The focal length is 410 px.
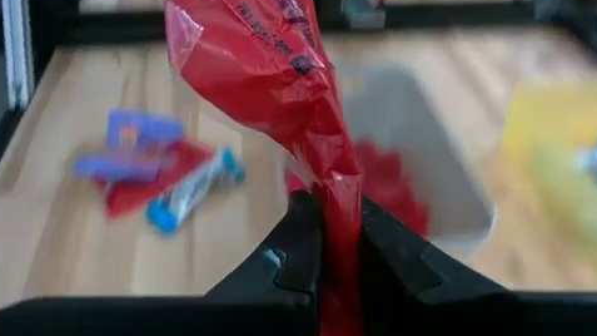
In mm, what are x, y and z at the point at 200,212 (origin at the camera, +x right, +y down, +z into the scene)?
(-85, 38, 360)

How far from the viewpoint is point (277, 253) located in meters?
0.071

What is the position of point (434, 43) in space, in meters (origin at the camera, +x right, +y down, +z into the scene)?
(0.195, -0.178, 0.568)

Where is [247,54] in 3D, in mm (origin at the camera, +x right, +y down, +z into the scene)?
(-10, -21, 75)

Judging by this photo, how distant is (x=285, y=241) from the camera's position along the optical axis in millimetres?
76

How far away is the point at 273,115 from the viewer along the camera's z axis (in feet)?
0.265

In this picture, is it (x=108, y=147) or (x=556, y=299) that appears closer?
(x=556, y=299)

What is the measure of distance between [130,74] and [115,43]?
2.98 inches

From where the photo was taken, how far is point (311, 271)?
6.6cm

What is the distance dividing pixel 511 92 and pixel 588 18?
241 mm

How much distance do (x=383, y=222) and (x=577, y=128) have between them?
1.546 ft

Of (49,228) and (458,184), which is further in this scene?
(49,228)

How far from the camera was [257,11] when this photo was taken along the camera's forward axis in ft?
0.254

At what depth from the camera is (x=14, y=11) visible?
1.467 ft

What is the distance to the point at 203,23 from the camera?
0.075 metres

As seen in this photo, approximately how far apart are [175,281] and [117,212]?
0.289ft

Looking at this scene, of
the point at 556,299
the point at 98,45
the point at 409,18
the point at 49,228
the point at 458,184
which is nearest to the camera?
the point at 556,299

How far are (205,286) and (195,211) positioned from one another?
0.072 m

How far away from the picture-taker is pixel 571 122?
44.2 cm

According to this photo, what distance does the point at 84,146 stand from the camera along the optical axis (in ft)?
1.336

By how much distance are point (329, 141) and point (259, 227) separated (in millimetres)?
278

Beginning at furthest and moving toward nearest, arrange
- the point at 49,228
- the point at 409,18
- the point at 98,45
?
the point at 409,18 → the point at 98,45 → the point at 49,228

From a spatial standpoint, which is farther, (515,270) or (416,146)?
(416,146)
